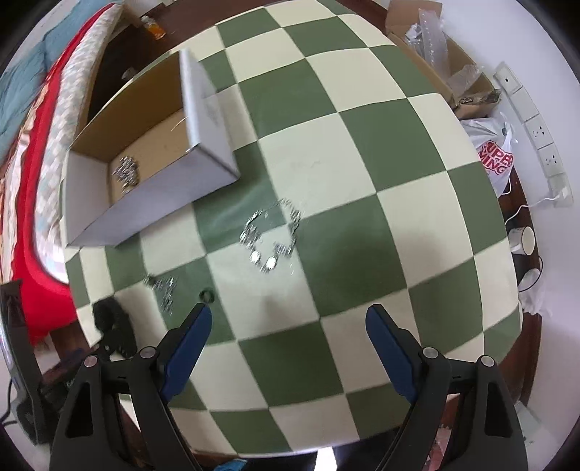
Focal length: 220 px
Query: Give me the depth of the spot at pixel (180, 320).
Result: 0.191 m
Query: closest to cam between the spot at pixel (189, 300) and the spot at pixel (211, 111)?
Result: the spot at pixel (211, 111)
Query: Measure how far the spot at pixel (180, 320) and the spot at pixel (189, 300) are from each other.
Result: 0.026 m
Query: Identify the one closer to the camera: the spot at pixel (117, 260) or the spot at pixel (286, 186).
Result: the spot at pixel (286, 186)
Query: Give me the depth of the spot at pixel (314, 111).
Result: 0.172 m
